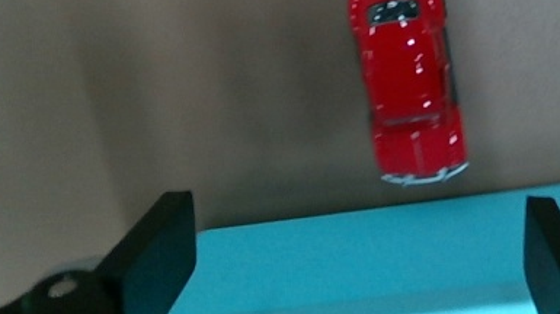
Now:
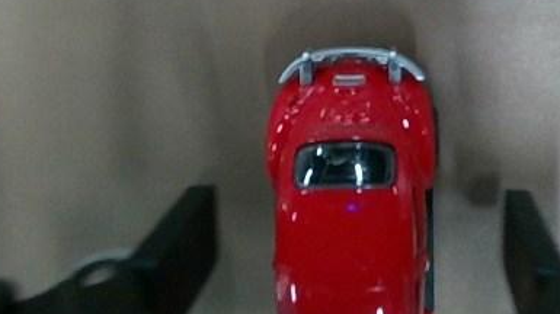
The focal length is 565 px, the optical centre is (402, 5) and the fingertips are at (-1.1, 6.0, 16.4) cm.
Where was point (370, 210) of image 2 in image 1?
[408, 31]
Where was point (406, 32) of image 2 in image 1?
out of view
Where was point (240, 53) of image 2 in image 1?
out of view
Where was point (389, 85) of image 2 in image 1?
out of view
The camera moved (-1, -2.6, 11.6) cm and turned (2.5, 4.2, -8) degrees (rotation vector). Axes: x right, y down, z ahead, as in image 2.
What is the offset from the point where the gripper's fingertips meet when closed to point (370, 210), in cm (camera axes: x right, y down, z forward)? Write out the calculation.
Same point in image 1: (408, 31)
Lens distortion: small
With the camera's turn undone = (408, 31) rotated by (-2.5, -4.2, 8) degrees = (361, 53)
Disparity in y = 53 - 210 = -157 px
Pixels from centre = 53 - 5 = 48 px
Depth = (focal length * move down - pixels from centre * move ahead) / disparity = (565 * (-2.6) - 48 * 11.6) / (-157) = (-1469 - 556.8) / (-157) = -2025.8 / (-157) = 12.9 cm
Right of the camera = (x - centre x) * depth / focal length = (370 - 402) * 12.9 / 565 = -0.7 cm
Down from the camera = (y - centre y) * depth / focal length = (210 - 5) * 12.9 / 565 = 4.7 cm
From the fingertips = (right, down, depth) - fingertips = (-0.7, 4.7, 12.9) - (-1.1, 6.0, 16.4) = (0.4, -1.3, -3.5) cm
Would closing now pinch that exact spot? maybe
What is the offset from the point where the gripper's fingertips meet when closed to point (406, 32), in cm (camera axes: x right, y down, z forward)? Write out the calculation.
Same point in image 1: out of view, so can't triangulate
Depth by eye ≈ 16.2 cm
Right of the camera = (x - centre x) * depth / focal length = (406 - 402) * 16.2 / 565 = 0.1 cm
Down from the camera = (y - centre y) * depth / focal length = (32 - 5) * 16.2 / 565 = 0.8 cm
From the fingertips = (right, down, depth) - fingertips = (0.1, 0.8, 16.2) - (-1.1, 6.0, 16.4) = (1.2, -5.2, -0.2) cm
Would closing now pinch that exact spot? no
